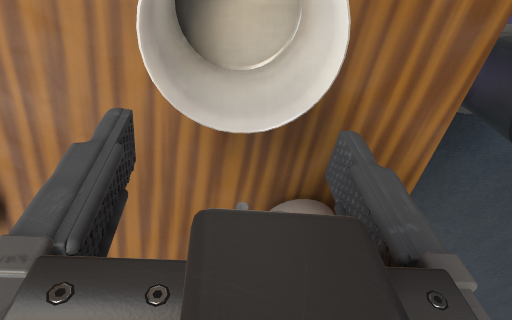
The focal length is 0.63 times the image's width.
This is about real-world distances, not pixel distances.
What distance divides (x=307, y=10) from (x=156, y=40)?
110mm

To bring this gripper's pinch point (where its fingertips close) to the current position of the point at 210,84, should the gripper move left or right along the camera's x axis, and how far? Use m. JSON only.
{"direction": "left", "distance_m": 0.023}

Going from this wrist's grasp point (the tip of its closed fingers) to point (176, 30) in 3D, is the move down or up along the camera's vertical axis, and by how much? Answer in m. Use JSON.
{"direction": "up", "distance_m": 0.083}

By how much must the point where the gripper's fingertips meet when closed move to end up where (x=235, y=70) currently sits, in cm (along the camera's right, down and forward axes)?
(-0.8, -6.4, 10.4)

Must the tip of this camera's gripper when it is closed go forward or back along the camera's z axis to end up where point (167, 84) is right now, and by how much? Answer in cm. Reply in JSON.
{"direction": "forward", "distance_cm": 2.3}

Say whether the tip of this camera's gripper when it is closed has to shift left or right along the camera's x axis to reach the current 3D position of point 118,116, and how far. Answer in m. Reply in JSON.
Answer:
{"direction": "left", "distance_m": 0.048}

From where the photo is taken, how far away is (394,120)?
0.308m

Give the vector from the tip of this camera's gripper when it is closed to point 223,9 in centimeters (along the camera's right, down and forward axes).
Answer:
(-1.5, -10.2, 7.9)

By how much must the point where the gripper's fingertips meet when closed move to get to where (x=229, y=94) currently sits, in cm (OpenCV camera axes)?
(-0.9, -3.8, 6.7)

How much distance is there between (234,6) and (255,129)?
0.332ft

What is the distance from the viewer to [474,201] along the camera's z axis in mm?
1481

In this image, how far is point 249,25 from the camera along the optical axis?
24.5 centimetres

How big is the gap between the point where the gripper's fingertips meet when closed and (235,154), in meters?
0.160

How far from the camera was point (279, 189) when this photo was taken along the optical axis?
13.70 inches

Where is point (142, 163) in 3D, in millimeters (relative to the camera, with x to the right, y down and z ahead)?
(-109, 3, 315)

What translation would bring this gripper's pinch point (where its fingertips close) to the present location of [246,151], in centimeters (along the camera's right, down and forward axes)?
(0.0, -0.1, 15.8)

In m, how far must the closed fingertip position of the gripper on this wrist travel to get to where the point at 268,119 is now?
0.048

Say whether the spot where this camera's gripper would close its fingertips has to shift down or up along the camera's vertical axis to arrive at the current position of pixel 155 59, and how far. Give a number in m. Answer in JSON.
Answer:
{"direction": "up", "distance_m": 0.046}

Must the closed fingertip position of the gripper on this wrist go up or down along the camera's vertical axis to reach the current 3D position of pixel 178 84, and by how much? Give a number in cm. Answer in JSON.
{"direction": "up", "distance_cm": 3.7}

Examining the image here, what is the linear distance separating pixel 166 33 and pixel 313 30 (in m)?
0.093
